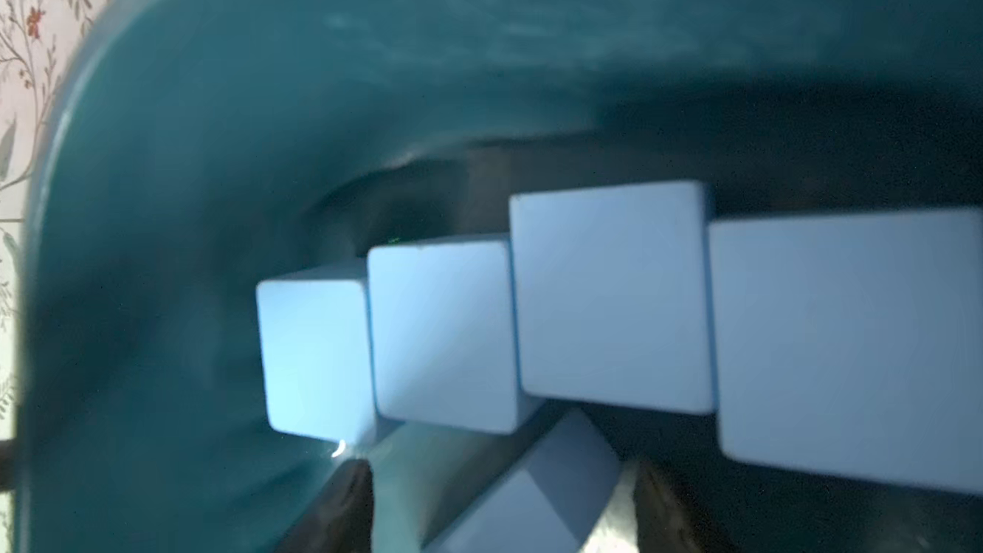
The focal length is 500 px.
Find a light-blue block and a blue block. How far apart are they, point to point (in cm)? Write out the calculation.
Light-blue block: pixel (852, 303), depth ~ 6.2 cm
Blue block: pixel (438, 284), depth ~ 8.8 cm
Difference in the image plane ~ 5.5 cm
Depth difference = 8.8 - 6.2 = 2.6 cm
Straight-line distance = sqrt(difference in the image plane**2 + depth difference**2) = sqrt(5.5**2 + 2.6**2) = 6.1 cm
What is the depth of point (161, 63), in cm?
7.5
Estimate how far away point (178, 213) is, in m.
0.10
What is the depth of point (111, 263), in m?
0.09
